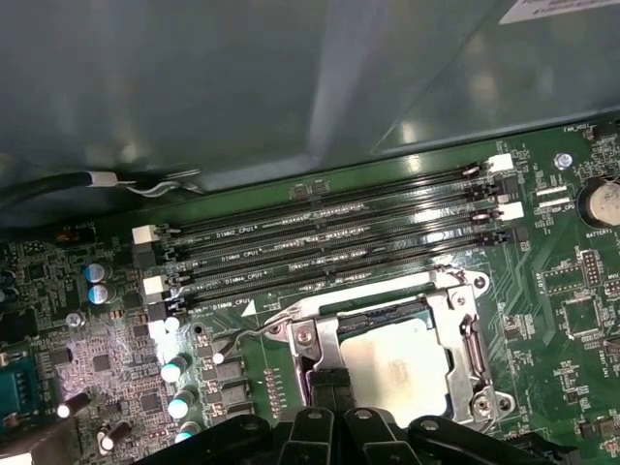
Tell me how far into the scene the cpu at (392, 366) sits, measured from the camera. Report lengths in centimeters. approx. 16.5 centimeters
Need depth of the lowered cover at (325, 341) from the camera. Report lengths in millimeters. approx. 163 millimeters
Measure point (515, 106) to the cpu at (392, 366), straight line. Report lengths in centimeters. approx. 11.3 centimeters
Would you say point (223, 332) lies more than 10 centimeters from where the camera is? yes
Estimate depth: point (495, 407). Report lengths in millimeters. approx. 166 millimeters
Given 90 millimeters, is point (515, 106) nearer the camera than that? no
